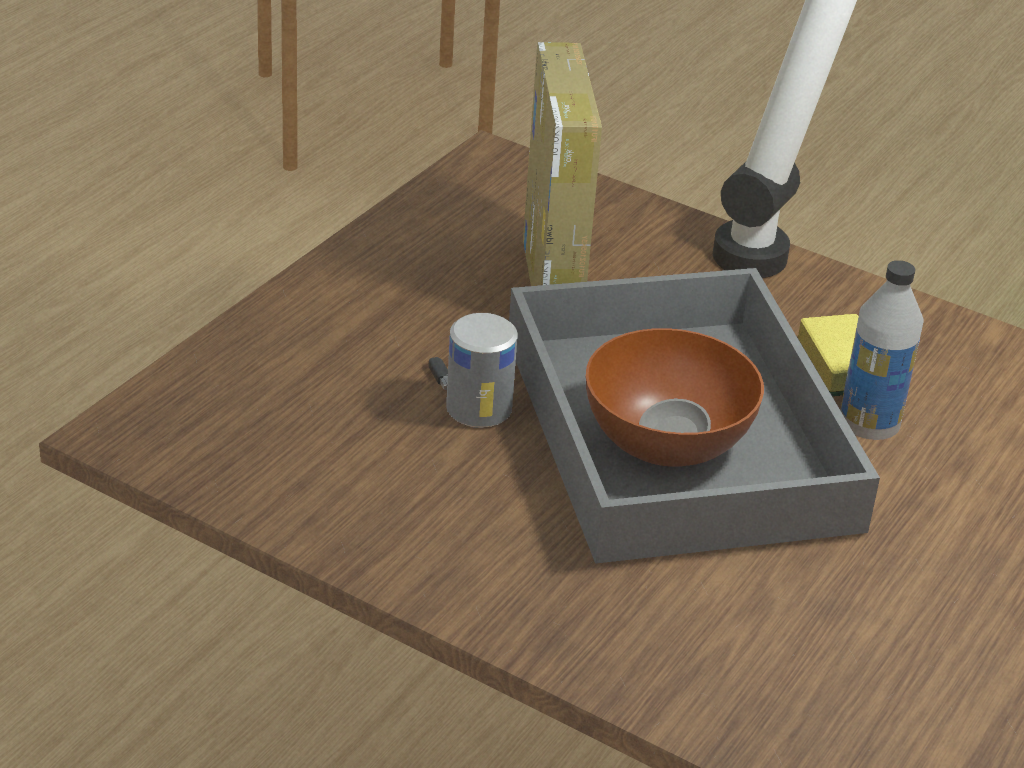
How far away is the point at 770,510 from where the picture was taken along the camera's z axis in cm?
206.5

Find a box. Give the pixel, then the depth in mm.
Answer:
(561, 167), 2248 mm

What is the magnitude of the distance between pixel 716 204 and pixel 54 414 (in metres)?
1.34

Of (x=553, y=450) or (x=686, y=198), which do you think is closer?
(x=553, y=450)

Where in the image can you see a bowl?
[667,375]

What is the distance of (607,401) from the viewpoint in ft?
7.30

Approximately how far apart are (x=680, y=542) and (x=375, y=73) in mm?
2294

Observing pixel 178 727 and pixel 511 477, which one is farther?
pixel 178 727

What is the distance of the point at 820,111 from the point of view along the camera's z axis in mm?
4140

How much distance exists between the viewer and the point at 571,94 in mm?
2277

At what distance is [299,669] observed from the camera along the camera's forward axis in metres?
2.75

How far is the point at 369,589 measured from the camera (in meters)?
2.00

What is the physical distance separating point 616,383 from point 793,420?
20.7 cm

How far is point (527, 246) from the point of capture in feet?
8.18

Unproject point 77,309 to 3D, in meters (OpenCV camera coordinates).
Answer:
(-0.741, -0.127, 3.411)

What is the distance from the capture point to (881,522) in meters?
2.13

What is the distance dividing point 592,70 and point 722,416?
6.943ft

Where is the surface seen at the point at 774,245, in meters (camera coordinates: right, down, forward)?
(0.328, -0.173, 2.502)
